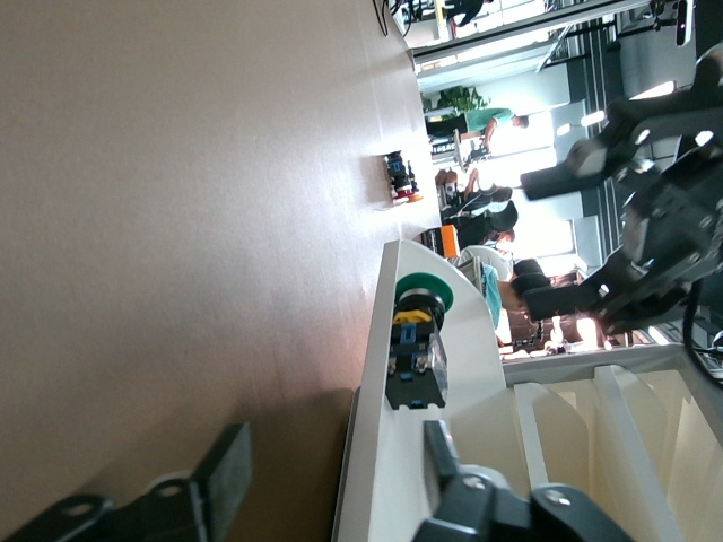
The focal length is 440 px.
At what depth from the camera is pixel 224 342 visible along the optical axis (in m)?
0.233

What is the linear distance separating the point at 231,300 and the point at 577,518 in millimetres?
196

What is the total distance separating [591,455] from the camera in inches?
15.92

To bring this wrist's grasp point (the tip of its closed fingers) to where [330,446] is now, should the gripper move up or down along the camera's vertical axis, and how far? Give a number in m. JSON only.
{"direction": "down", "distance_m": 0.074}

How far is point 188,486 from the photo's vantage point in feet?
0.381

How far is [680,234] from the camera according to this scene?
1.150 ft

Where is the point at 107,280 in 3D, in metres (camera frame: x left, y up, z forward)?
(0.099, -0.002, 0.167)

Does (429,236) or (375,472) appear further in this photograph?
(429,236)

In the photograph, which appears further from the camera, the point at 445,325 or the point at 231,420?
the point at 445,325

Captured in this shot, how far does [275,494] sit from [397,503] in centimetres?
7.3

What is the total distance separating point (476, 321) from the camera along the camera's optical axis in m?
0.383

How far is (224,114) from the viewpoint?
10.50 inches

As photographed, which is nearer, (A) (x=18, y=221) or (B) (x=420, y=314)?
(A) (x=18, y=221)

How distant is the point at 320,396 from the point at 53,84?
0.259 meters

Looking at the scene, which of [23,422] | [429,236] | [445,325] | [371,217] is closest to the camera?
[23,422]

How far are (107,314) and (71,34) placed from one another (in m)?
0.110

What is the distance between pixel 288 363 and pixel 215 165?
5.39 inches

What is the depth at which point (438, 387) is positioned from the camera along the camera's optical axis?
23.3 centimetres

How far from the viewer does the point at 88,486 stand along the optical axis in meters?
0.148

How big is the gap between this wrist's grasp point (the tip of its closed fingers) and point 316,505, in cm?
18.0

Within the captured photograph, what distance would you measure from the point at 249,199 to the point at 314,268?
0.339 ft

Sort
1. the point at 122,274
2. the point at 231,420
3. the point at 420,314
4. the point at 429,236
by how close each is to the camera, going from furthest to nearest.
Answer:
the point at 429,236 > the point at 420,314 > the point at 231,420 > the point at 122,274

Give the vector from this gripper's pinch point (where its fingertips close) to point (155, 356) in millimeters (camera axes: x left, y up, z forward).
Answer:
(79, 28, 21)

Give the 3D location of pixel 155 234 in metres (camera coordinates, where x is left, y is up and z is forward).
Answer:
(0.094, 0.019, 0.196)

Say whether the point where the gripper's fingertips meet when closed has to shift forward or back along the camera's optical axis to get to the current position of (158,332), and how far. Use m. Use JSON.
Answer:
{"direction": "forward", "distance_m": 0.025}

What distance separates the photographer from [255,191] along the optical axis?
0.290 metres

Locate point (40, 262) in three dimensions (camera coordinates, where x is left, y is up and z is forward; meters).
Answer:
(0.107, 0.004, 0.143)
